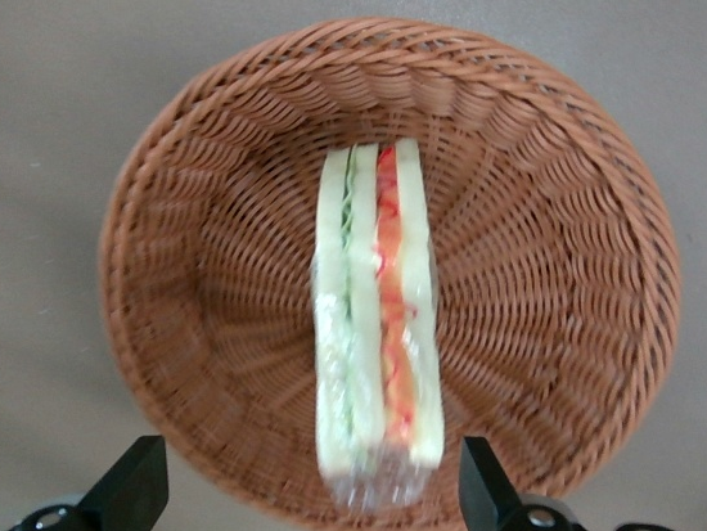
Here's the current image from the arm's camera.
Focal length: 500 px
> Check which of pixel <52, 415> and pixel <703, 406> is farther from the camera.
pixel <52, 415>
> Note to self: check how much farther pixel <261, 359> is from the camera than pixel <617, 32>.
6.7 cm
> Need depth of pixel <256, 58> from the camera.
21.4 cm
